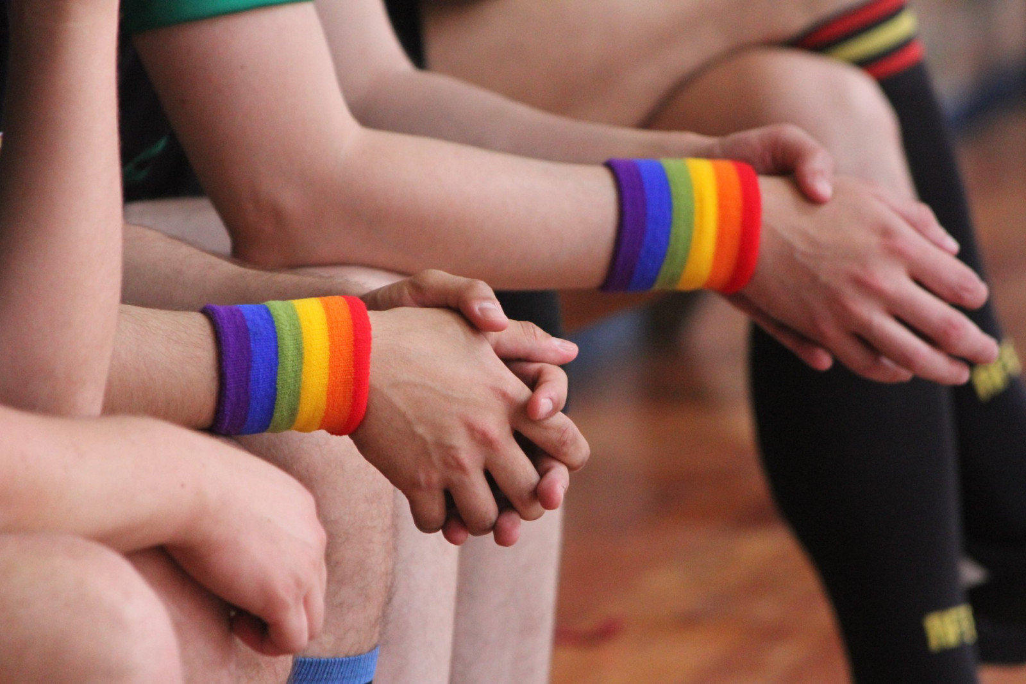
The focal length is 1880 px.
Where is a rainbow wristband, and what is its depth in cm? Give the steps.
Pixel: (292, 366)
Opposite edges: (220, 376), (369, 352)
Apparent size = sqrt((369 - 220)**2 + (376 - 352)**2) = 151 px
Actual size ~ 7.5 cm
Depth = focal length * actual size / apparent size = 1880 * 7.5 / 151 = 93.4 cm
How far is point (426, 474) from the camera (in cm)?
93.7
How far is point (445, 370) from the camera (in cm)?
94.4
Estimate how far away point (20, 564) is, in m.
0.745
